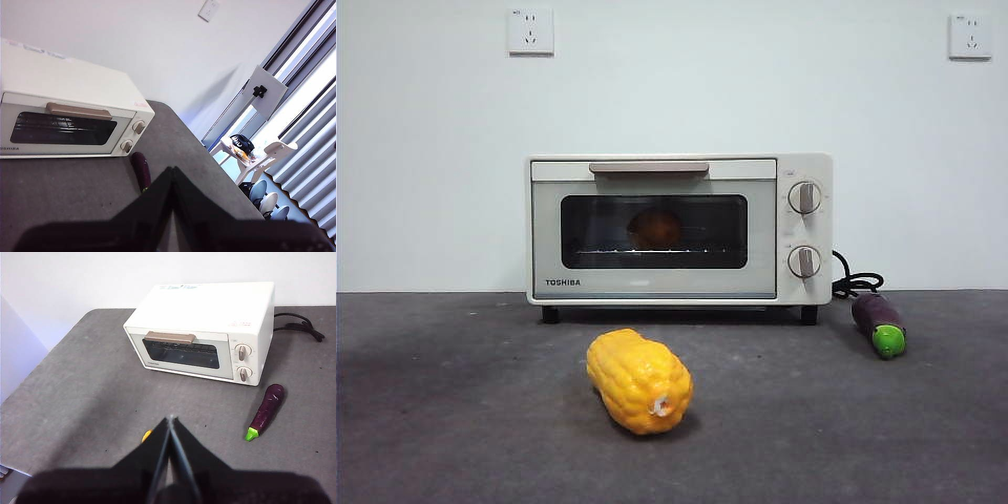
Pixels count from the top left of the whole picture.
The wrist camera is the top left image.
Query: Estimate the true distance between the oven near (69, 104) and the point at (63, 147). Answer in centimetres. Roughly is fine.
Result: 14 cm
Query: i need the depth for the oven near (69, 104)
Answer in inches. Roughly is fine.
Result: 19 in
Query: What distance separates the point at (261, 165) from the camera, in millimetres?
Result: 2055 mm
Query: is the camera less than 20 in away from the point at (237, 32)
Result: No
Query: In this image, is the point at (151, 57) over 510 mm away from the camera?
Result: Yes
